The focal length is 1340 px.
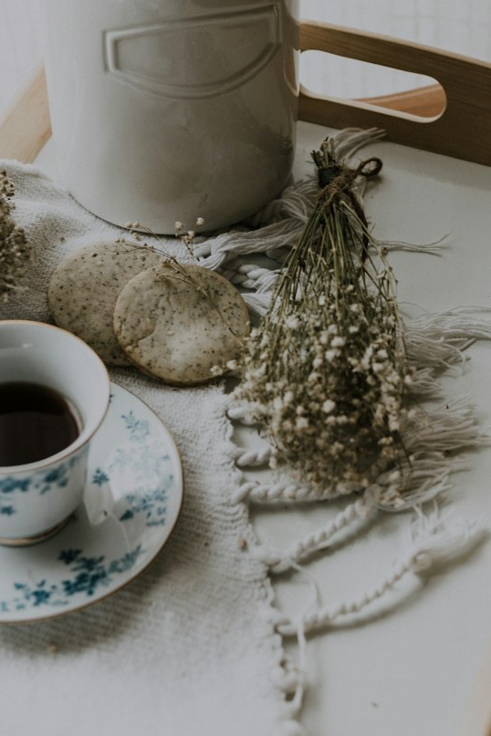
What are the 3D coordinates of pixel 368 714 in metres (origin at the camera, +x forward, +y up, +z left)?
(0.71, -0.18, -0.06)

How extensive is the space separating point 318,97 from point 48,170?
229 millimetres

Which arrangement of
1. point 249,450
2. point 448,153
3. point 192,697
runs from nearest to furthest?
point 192,697, point 249,450, point 448,153

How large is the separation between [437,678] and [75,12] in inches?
18.4

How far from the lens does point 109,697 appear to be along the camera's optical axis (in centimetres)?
71

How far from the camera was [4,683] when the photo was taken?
2.36ft

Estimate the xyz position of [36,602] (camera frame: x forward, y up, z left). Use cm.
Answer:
(74, -13, 11)

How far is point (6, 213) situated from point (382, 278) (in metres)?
0.25

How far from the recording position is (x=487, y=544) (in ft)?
2.60

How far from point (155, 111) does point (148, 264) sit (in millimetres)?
105

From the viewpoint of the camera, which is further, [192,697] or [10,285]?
[10,285]

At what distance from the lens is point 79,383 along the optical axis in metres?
0.77

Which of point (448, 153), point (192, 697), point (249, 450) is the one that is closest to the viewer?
point (192, 697)

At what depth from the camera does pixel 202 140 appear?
0.91m

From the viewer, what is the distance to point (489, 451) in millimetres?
842

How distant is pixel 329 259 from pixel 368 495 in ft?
0.60

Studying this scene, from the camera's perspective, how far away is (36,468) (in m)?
0.71

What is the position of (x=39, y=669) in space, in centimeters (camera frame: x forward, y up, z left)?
(73, -16, 11)

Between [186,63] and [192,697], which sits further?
[186,63]

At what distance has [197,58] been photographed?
33.9 inches

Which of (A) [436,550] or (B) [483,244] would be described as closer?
(A) [436,550]

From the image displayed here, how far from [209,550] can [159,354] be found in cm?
15

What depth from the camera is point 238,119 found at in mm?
913
